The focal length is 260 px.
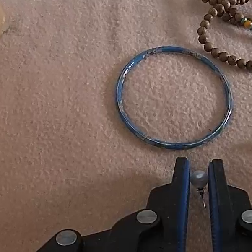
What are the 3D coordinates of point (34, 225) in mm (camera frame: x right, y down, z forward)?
(-51, 53, 126)

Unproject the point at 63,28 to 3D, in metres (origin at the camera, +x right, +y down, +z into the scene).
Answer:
(-0.050, -0.071, 0.182)

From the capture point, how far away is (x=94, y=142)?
0.466ft

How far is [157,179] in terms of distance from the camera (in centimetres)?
13.1

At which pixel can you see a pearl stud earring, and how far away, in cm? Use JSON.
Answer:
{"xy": [199, 178], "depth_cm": 12.2}

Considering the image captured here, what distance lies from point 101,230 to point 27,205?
0.141 feet

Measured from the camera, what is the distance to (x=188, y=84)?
15.3 centimetres

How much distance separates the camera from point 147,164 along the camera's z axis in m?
0.134

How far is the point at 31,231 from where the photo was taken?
0.124 metres

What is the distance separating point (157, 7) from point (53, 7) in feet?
0.287

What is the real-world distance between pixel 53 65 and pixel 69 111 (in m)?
0.038

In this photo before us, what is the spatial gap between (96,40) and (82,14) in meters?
0.033

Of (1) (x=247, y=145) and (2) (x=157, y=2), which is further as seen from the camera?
(2) (x=157, y=2)

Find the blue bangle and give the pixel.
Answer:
(174,96)

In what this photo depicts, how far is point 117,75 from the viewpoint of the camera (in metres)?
0.160

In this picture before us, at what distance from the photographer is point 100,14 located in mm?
186

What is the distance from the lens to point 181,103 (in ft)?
0.484

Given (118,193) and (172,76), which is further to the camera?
(172,76)

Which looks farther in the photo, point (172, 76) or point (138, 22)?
point (138, 22)
